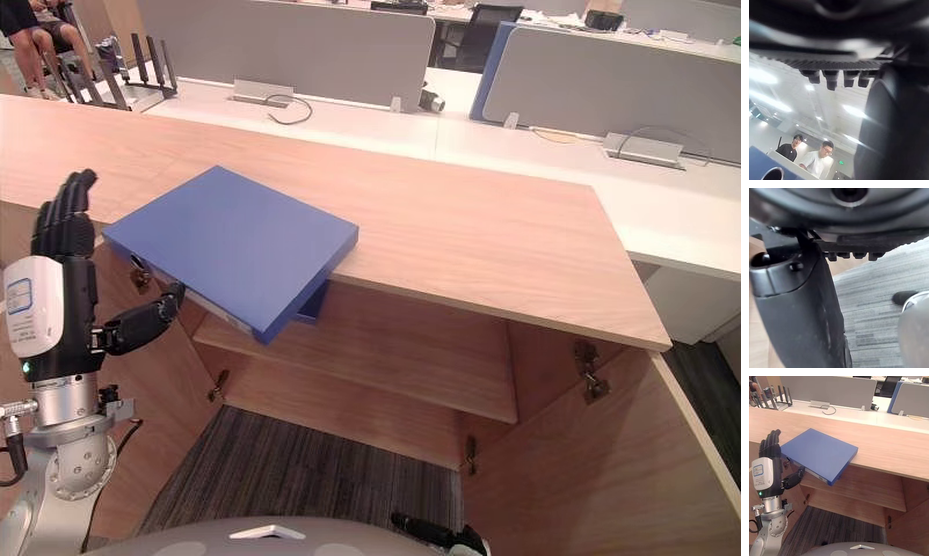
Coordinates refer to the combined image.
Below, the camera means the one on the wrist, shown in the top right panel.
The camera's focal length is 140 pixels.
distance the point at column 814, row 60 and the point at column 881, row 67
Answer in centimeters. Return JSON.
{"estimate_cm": 3.1}

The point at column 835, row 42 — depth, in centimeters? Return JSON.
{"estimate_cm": 5.2}

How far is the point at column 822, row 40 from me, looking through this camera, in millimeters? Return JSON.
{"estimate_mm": 51}

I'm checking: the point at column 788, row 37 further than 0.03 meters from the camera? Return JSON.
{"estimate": true}

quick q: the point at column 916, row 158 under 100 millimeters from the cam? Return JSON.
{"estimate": true}

